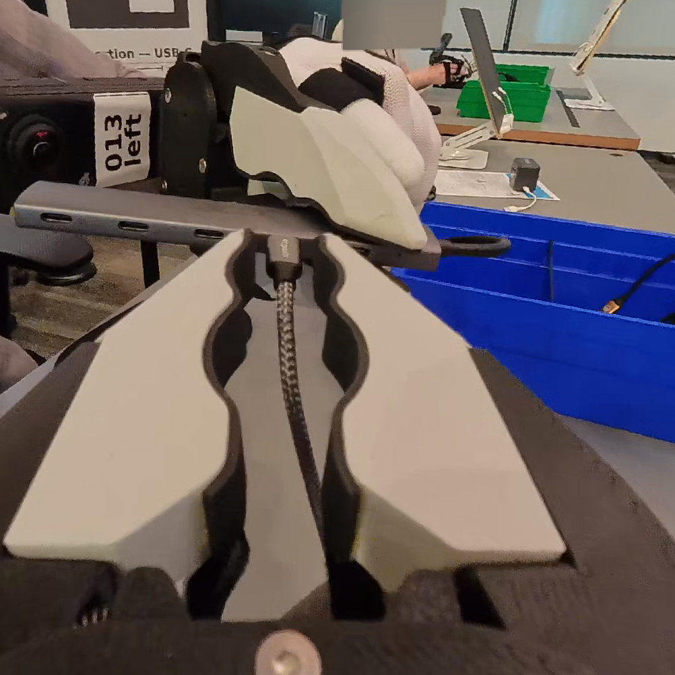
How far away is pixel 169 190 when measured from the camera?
9.39 inches

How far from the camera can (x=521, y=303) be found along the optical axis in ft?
1.358

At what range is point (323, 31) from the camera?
68.56 inches

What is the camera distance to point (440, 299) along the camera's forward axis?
43.6 cm

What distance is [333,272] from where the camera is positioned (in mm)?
119

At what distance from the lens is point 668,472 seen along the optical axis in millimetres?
422

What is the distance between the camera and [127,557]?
0.063 metres

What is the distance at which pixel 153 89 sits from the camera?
0.225 m

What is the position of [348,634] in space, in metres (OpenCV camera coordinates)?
(0.000, 0.028, 0.055)

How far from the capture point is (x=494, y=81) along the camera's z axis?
1.413m

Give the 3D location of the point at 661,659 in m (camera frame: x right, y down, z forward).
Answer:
(0.031, 0.031, 0.061)
